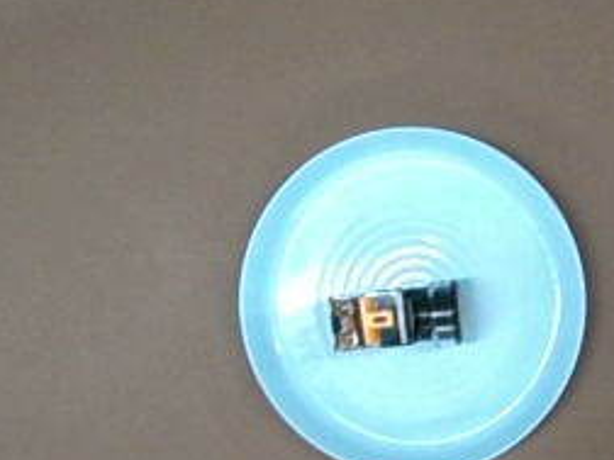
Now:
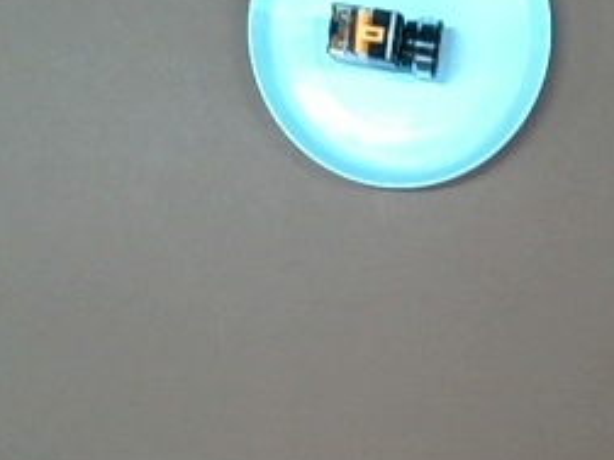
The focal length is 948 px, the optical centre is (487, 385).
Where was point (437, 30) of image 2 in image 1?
[452, 292]
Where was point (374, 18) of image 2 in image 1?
[378, 303]
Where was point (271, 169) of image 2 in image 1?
out of view
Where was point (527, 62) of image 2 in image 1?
[562, 298]
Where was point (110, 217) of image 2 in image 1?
out of view
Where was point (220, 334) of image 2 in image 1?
out of view
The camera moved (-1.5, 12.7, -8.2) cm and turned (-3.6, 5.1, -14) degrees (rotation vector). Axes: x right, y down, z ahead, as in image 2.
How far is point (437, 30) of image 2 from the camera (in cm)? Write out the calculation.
Same point in image 1: (452, 292)
Lens distortion: small
Without the rotation = (452, 292) rotated by (3.6, -5.1, 14) degrees = (398, 215)
Disparity in y = 215 - 30 = 185 px
Pixels from centre = 215 - 385 = -170 px
Depth = (focal length * move down - pixels from centre * move ahead) / disparity = (948 * 12.7 - (-170) * (-8.2)) / 185 = (12039.6 - 1394) / 185 = 10645.6 / 185 = 57.5 cm
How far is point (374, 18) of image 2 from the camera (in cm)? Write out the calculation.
Same point in image 1: (378, 303)
Lens distortion: small
Without the rotation = (378, 303) rotated by (3.6, -5.1, 14) degrees = (322, 207)
Disparity in y = 207 - 18 = 189 px
Pixels from centre = 207 - 385 = -178 px
Depth = (focal length * move down - pixels from centre * move ahead) / disparity = (948 * 12.7 - (-178) * (-8.2)) / 189 = (12039.6 - 1459.6) / 189 = 10580 / 189 = 56.0 cm
